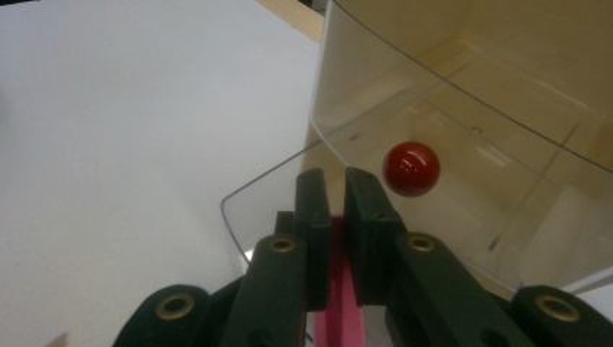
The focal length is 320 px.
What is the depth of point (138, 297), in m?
0.198
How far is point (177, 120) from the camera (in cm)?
29.3
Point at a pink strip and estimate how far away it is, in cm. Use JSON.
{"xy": [333, 320], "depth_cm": 8.4}
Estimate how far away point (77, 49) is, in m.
0.338
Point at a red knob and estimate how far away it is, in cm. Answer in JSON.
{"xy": [411, 169], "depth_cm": 9.6}
